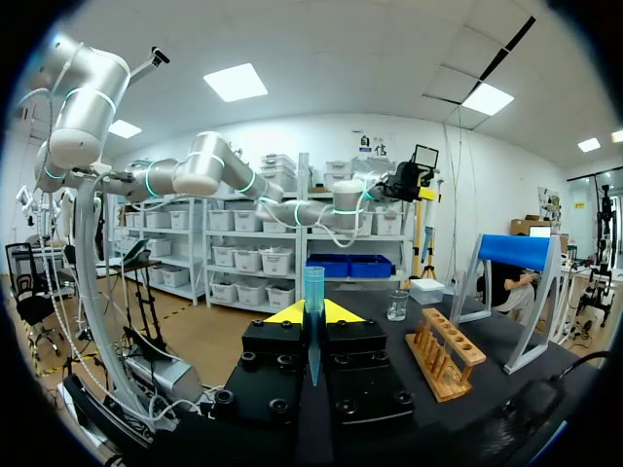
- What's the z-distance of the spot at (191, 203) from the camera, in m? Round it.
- 2.17 m
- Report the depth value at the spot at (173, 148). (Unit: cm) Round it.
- 284 cm
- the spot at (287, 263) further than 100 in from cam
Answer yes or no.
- no
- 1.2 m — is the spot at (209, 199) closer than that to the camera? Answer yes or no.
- no
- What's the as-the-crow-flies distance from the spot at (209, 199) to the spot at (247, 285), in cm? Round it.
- 116 cm
